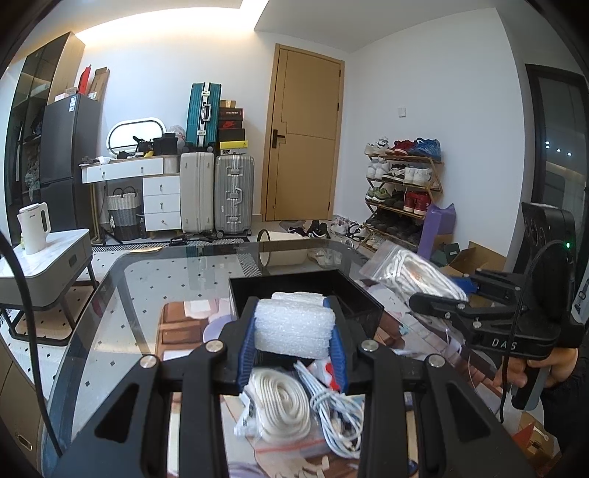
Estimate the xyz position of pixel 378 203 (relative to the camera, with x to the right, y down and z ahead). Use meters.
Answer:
(0.733, -0.349, 1.828)

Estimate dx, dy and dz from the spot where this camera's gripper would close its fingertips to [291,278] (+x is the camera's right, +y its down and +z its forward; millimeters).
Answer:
(-4, 15, 201)

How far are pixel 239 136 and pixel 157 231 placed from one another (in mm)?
1145

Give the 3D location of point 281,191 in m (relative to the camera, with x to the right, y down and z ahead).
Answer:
(-0.140, -0.617, 2.564)

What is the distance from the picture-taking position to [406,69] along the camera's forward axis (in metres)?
1.461

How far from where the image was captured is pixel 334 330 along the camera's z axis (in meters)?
0.094

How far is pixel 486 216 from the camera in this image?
1106mm

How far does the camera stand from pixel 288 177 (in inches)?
99.82

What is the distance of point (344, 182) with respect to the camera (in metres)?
2.645

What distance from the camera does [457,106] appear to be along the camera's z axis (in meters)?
1.136

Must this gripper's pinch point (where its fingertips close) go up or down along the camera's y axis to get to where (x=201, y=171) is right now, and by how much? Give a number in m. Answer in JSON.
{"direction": "up", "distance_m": 0.645}

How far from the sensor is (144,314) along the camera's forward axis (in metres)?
0.302

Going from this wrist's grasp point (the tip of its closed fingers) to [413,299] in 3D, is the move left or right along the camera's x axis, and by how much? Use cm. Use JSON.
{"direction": "right", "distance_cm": 10.5}

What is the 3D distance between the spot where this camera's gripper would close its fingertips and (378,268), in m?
0.106

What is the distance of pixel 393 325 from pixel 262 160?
2331mm

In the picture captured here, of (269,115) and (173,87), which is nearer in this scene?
(173,87)

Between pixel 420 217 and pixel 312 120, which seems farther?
pixel 312 120

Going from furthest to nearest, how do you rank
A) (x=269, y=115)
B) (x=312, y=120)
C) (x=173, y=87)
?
(x=312, y=120), (x=269, y=115), (x=173, y=87)

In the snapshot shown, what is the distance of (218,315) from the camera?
1.089 feet

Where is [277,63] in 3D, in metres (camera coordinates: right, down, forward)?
(-0.188, -2.056, 1.957)

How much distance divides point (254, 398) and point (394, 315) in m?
0.294

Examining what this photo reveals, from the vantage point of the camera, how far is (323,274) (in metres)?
0.352

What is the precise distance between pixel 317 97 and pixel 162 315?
2770 millimetres

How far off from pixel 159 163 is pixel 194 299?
1695 millimetres

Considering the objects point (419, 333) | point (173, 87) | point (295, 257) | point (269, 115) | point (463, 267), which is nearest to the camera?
point (419, 333)

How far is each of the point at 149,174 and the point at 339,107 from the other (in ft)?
7.481
